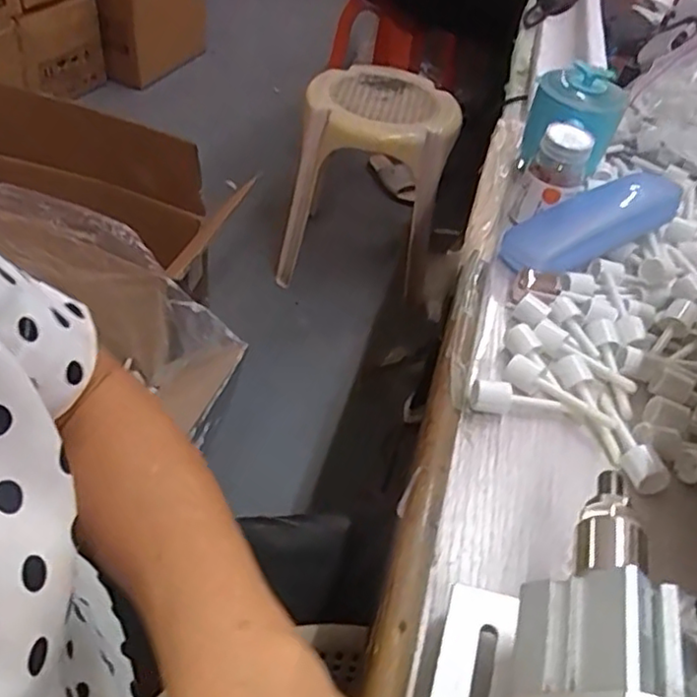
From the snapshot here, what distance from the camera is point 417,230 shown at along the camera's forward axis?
1.52 meters

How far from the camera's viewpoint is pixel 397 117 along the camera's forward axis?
1.39 metres

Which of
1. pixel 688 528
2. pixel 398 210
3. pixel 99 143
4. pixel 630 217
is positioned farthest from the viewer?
pixel 398 210

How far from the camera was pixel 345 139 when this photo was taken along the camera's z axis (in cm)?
135.7

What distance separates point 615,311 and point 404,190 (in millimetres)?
1472

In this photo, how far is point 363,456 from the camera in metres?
1.26

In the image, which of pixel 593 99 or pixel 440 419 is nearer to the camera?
pixel 440 419

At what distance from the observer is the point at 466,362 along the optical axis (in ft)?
1.42

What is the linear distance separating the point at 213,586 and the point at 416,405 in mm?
803

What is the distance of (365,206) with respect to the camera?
6.296ft

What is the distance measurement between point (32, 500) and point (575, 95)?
551mm

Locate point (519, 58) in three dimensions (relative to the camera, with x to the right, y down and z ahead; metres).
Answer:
(0.252, -0.427, 0.966)

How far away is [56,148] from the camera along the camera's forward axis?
1.25 metres

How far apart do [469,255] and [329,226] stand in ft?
4.49

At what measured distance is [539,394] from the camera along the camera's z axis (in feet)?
1.39

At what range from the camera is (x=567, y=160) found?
0.52 metres

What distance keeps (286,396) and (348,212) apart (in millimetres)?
753

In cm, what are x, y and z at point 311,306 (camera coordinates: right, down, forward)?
(-8.9, -10.1, 158.5)

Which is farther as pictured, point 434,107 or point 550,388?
point 434,107

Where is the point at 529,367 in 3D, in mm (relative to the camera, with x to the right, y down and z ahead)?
(119, 13, 432)

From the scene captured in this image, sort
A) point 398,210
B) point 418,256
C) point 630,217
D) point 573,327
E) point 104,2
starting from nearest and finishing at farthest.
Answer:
point 573,327 < point 630,217 < point 418,256 < point 398,210 < point 104,2

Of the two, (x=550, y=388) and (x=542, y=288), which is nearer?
(x=550, y=388)

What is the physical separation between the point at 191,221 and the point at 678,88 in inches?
33.61
